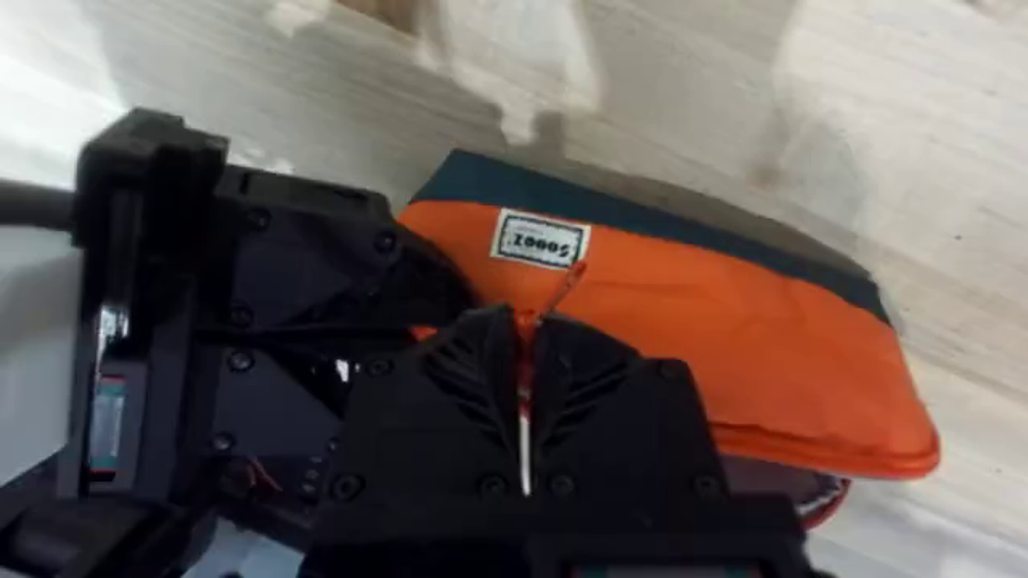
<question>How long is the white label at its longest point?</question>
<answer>37 mm.</answer>
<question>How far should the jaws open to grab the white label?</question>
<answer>19 mm.</answer>
